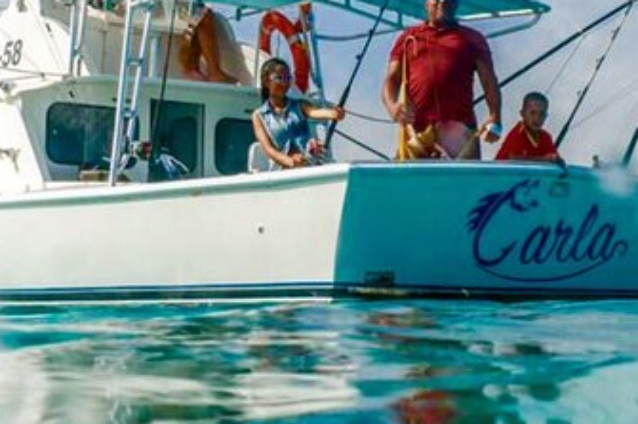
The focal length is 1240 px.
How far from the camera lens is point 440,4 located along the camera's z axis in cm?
951

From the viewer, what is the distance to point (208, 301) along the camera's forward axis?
9.74 m

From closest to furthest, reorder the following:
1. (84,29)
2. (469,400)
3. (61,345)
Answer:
(469,400) < (61,345) < (84,29)

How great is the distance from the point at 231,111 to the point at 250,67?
0.80m

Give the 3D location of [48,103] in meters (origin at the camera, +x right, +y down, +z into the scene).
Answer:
(-2.68, -1.08, 12.29)

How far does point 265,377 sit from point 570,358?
127 centimetres

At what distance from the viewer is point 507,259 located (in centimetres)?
888

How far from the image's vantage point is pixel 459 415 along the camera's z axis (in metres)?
3.66

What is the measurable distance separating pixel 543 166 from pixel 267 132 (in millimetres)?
2528

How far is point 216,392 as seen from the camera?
4.10m

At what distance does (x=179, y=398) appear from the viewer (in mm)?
3994

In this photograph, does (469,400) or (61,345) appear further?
(61,345)

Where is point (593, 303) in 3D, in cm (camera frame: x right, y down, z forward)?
(186, 62, 844)

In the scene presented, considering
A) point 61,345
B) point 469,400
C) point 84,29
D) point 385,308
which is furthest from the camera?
point 84,29

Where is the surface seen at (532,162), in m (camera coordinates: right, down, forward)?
(1.48, -0.34, 8.60)

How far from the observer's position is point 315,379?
4397mm

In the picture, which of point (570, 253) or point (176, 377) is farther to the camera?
point (570, 253)

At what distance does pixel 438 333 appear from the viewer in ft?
20.0

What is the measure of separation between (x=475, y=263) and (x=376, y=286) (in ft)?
2.37

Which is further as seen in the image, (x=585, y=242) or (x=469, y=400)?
(x=585, y=242)

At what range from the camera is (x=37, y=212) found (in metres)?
11.2

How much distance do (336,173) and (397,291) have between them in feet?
3.09

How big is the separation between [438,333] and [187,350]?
1319mm
